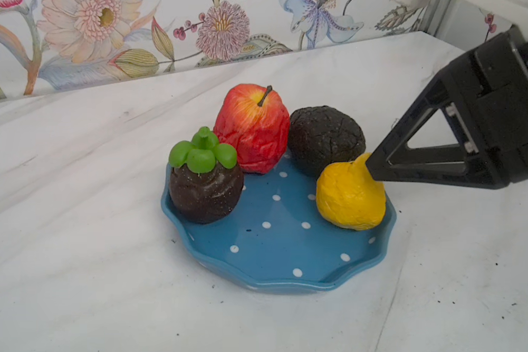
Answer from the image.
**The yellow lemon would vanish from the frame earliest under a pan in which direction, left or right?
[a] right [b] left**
[b] left

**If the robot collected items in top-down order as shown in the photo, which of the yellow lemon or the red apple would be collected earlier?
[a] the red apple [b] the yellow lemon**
[a] the red apple

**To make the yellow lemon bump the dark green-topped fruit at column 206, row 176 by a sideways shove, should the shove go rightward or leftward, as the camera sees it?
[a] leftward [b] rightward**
[a] leftward

